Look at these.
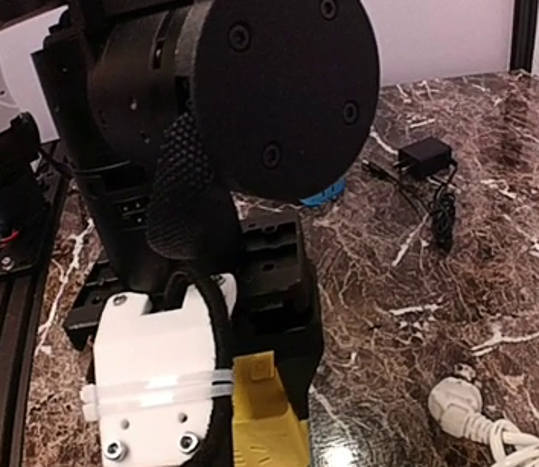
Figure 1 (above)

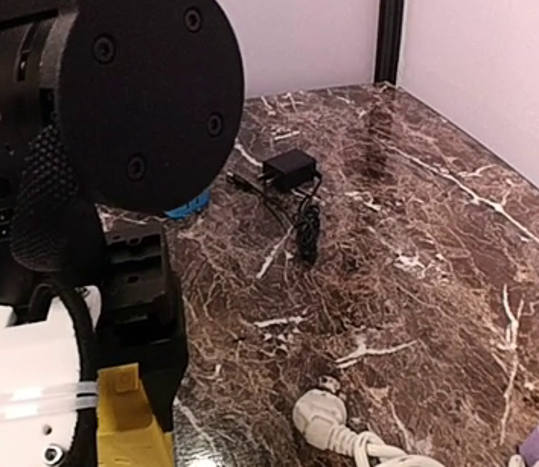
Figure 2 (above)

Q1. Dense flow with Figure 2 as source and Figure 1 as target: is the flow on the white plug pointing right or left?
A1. right

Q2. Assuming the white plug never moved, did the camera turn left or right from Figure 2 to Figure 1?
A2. left

